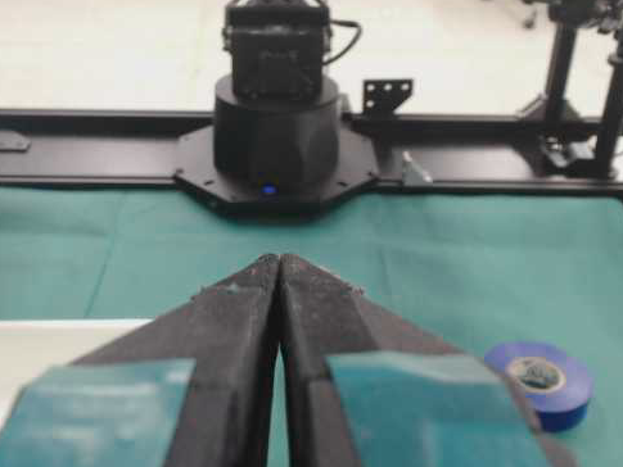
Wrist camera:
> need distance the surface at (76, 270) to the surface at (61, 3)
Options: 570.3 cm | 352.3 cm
352.3 cm
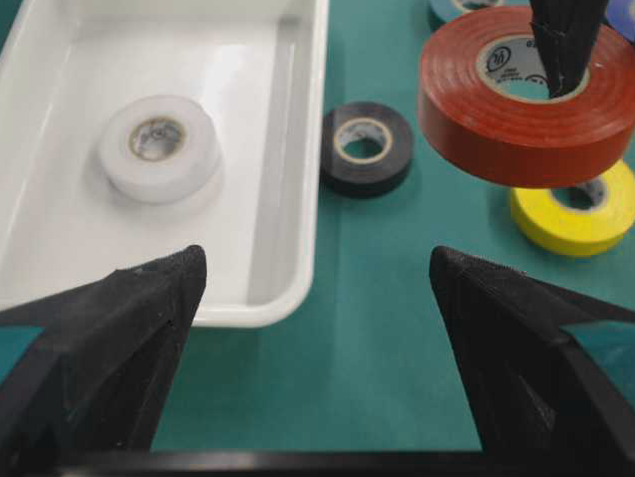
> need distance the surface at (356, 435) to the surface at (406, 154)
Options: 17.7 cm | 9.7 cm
17.7 cm
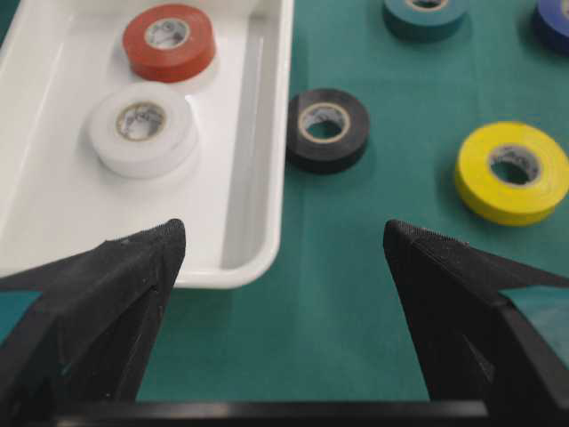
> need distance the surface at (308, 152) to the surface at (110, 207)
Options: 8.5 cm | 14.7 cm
14.7 cm
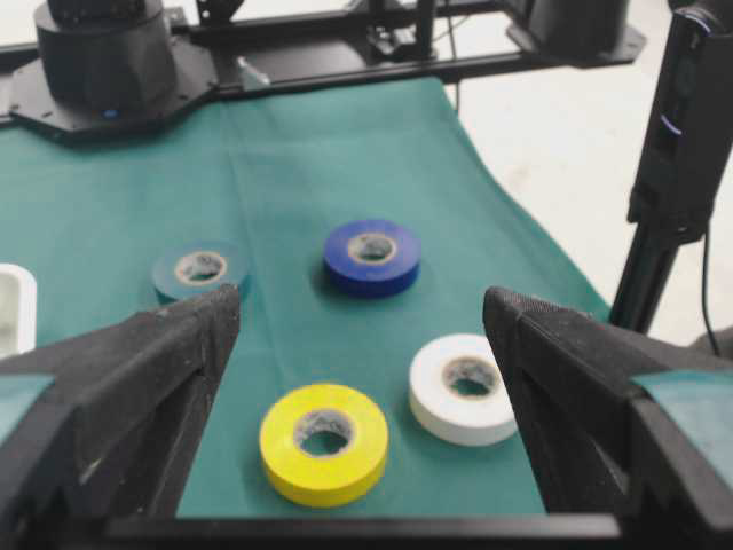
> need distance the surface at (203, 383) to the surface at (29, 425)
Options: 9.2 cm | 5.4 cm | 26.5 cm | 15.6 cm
5.4 cm
